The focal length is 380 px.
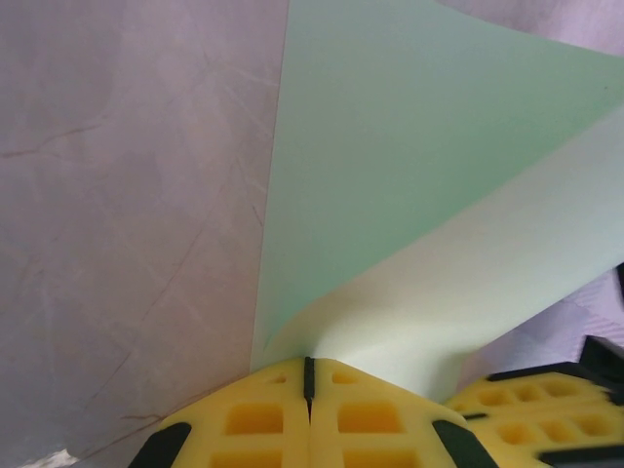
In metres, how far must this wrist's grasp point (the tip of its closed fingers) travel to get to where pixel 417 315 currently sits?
0.042

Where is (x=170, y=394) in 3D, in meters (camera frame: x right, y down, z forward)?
(-0.026, 0.030, 0.073)

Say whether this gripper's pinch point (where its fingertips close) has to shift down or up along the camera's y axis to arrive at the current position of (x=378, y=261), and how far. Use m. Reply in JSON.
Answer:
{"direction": "up", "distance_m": 0.029}

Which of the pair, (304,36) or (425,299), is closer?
(304,36)

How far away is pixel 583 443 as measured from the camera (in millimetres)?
115

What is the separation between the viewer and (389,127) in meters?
0.081

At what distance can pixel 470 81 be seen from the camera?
0.091 meters

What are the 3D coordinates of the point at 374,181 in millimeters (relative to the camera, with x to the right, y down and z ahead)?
(15, -12, 85)

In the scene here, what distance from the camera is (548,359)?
0.754 feet

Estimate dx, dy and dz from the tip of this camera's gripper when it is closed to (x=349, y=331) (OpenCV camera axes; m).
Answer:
(0.010, -0.011, 0.006)

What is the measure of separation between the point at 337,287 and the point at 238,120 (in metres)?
0.045

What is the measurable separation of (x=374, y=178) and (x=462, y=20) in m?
0.039

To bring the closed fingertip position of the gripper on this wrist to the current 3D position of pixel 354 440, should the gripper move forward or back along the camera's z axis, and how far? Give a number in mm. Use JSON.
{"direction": "back", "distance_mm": 36}

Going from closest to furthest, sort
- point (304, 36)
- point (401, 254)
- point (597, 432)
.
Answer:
point (304, 36)
point (401, 254)
point (597, 432)

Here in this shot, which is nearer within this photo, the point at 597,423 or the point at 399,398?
the point at 399,398

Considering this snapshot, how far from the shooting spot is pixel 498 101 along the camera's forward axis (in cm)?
10.1

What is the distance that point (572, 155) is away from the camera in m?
0.136

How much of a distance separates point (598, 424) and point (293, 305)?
0.371 feet

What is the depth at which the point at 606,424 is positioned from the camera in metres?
0.120

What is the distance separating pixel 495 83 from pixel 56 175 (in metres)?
0.099

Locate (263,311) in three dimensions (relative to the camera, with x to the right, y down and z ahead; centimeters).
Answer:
(-0.9, 1.6, 7.9)

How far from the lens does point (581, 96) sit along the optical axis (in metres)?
0.126

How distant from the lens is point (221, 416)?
65 millimetres

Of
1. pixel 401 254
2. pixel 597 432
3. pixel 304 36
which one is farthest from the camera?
pixel 597 432

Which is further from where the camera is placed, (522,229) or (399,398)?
(522,229)

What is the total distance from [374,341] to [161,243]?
0.226 ft

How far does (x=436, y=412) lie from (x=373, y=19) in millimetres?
70
